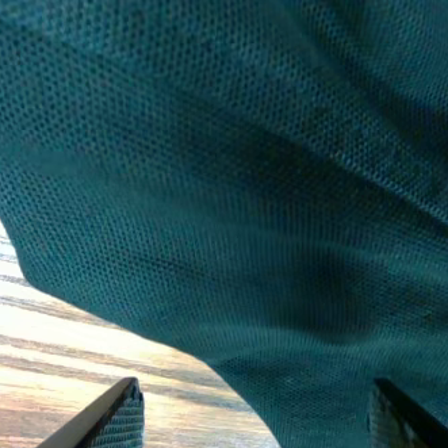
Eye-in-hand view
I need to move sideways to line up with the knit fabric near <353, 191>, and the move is 1.6 cm right.
